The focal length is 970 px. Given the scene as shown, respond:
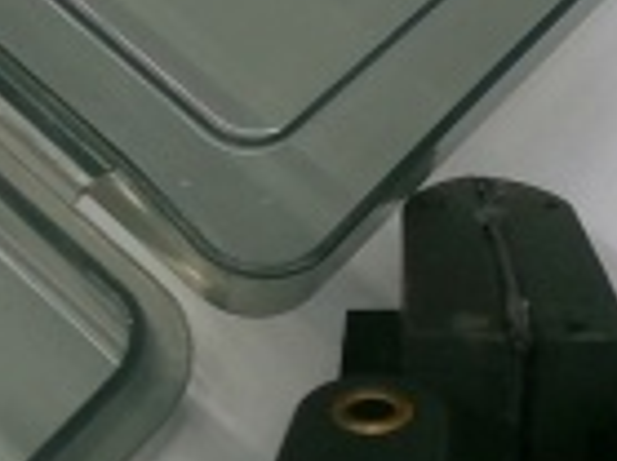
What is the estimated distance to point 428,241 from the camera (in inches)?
3.52

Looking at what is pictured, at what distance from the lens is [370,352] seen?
0.082 metres

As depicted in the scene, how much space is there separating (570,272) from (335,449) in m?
0.028

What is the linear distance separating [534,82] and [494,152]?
0.012m

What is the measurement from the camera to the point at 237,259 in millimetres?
115

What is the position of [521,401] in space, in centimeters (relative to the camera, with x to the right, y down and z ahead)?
(1.7, 1.4, 7.7)

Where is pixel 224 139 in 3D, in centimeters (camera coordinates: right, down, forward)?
(-1.0, -1.1, 11.9)

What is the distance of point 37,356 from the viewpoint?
4.42 inches

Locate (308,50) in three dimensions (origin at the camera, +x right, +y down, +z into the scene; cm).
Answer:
(0.0, -2.3, 12.3)

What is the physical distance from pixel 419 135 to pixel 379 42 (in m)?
0.014

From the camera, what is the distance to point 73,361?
112 millimetres

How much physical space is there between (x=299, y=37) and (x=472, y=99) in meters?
0.024

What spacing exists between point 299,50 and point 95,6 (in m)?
0.026

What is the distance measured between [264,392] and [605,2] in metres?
0.069

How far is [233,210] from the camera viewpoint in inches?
4.58

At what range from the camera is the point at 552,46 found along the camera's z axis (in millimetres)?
125

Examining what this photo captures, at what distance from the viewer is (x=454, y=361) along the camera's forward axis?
77 millimetres

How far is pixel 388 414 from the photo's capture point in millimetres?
73
